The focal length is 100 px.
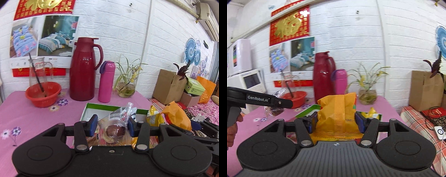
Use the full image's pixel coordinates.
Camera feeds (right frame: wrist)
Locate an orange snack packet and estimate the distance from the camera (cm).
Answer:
(336, 114), 12.0 cm

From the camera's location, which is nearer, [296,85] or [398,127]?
[398,127]

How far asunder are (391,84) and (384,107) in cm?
21.3

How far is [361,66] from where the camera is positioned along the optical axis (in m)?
0.612

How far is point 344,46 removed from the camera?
59.2 cm

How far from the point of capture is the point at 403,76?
588mm

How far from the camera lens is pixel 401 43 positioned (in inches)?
20.77

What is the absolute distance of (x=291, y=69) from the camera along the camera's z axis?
0.649m

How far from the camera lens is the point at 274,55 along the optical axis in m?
0.638

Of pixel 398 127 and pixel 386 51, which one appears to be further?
pixel 386 51

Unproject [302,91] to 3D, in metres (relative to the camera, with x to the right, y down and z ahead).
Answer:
(-0.235, 0.019, 0.656)

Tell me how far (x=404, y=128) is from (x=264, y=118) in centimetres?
59.3

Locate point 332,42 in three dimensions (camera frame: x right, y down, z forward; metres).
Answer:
(-0.029, -0.294, 0.592)

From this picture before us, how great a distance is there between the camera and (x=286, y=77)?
539mm

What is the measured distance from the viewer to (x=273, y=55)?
2.098 feet

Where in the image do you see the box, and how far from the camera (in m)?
[307,109], 0.393 m

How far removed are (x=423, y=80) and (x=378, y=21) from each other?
467mm

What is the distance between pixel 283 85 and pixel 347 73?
41.0cm

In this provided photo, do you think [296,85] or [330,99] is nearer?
[330,99]
